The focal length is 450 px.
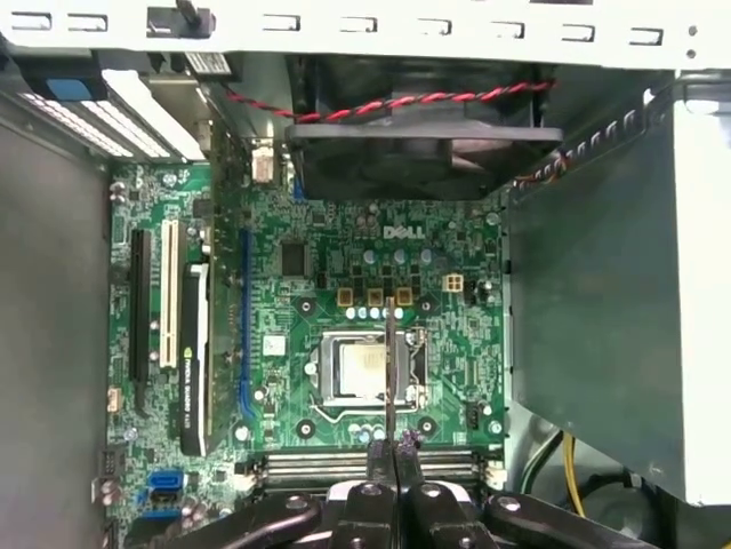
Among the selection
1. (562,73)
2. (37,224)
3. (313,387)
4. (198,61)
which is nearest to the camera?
(198,61)

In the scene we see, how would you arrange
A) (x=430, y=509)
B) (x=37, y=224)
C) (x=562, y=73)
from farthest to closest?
1. (x=37, y=224)
2. (x=562, y=73)
3. (x=430, y=509)

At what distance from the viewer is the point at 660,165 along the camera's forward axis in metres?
0.158

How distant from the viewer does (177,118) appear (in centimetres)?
21.1

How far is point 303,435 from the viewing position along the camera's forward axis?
0.915ft

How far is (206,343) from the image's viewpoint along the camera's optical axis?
8.23 inches

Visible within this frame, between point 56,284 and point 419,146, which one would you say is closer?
point 419,146

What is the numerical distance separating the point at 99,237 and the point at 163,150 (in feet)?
0.219

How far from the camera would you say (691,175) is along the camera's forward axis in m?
0.151

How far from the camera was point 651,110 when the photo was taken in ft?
0.532

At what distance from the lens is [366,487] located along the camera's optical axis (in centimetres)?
10.9

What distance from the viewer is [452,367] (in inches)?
11.29

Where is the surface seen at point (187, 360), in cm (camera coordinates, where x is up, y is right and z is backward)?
(-3.7, -8.1, -20.8)

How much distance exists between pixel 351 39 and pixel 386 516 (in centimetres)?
12.4

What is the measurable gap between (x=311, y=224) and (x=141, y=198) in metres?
0.107

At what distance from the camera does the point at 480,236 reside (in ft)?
0.950

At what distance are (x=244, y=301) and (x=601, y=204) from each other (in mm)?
194

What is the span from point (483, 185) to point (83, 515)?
27.8cm

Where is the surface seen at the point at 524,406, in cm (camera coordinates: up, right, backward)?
(-7.8, 9.9, -27.9)

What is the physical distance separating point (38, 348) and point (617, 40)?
270mm

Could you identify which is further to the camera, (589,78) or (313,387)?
(313,387)

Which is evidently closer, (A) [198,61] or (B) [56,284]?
(A) [198,61]

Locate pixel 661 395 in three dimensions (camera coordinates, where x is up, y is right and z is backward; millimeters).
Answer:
(-40, 105, -158)
